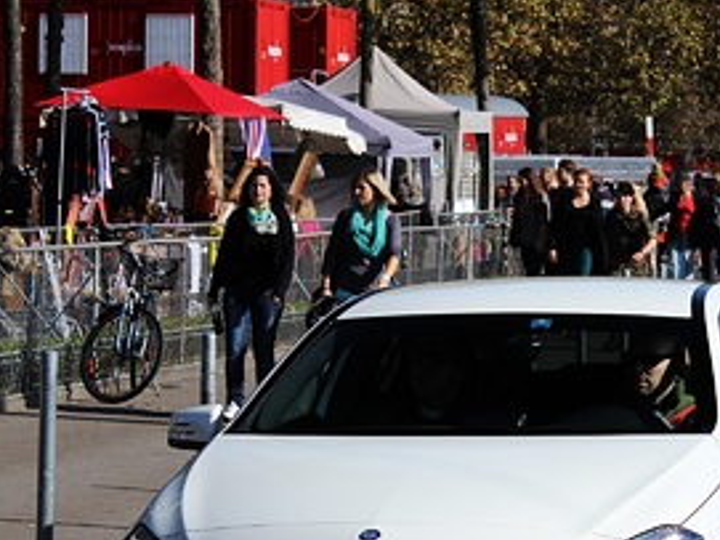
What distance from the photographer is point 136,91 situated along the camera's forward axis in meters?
30.0

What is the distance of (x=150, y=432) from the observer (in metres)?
20.4

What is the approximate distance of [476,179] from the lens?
52921mm

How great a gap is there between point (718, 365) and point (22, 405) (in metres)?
12.7

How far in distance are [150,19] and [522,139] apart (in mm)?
22290

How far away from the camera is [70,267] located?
874 inches

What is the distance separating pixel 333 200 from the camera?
42.7 m

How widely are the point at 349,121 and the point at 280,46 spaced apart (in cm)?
753

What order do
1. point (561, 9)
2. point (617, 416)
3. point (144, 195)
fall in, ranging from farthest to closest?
point (561, 9) > point (144, 195) > point (617, 416)

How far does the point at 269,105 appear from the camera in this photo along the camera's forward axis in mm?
34628

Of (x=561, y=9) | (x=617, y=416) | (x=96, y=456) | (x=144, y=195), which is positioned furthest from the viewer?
(x=561, y=9)

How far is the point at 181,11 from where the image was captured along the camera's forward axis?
44.4m

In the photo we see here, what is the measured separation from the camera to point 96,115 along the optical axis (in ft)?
101

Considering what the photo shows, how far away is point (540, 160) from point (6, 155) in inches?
1095

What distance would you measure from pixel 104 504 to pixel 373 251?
5.19 meters

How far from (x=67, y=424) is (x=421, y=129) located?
24232 mm

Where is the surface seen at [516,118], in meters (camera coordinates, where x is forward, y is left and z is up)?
(62.74, -3.50, 3.39)

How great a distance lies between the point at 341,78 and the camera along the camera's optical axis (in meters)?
45.0

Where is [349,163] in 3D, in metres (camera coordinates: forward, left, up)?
(44.14, 0.16, 1.66)

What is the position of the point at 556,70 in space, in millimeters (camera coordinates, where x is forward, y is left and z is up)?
(78025, -5465, 5544)

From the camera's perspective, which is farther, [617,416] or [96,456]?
[96,456]

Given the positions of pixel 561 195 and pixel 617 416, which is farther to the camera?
pixel 561 195

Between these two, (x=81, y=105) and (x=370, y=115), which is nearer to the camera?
(x=81, y=105)
